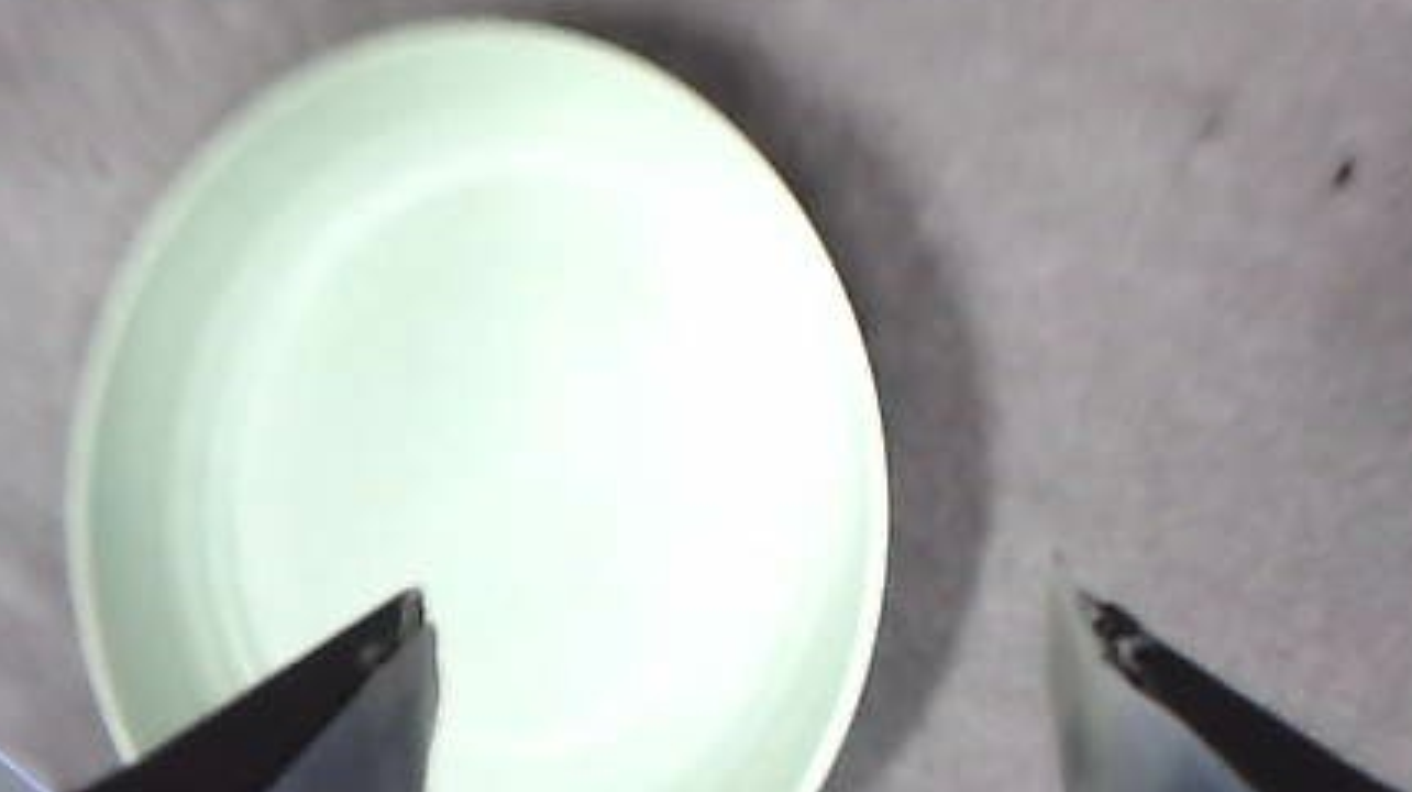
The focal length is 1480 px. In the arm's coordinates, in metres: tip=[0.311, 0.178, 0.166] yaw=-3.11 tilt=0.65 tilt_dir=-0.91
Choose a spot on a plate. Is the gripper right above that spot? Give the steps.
Plate: pixel (496, 384)
Going straight down, the gripper lands at: (1088, 592)
Gap right in the image ≈ -0.129 m
Gap up in the image ≈ 0.042 m
Image right, in the arm's axes = (cos(yaw), sin(yaw)) = (cos(-3.11), sin(-3.11)) = (-1.000, -0.032)
Image up, in the arm's axes = (-sin(yaw), cos(yaw)) = (0.032, -1.000)
Move = gap right × image right + gap up × image up = -0.129 × (-1.000, -0.032) + 0.042 × (0.032, -1.000) = (0.130, -0.038) m
Goal = tip + move = (0.311, 0.178) + (0.130, -0.038) = (0.441, 0.140) m
Distance to move = √(0.130² + (-0.038)²) = 0.135 m
Lined up (within 0.02 m)? 0.135 ≥ 0.02, so no
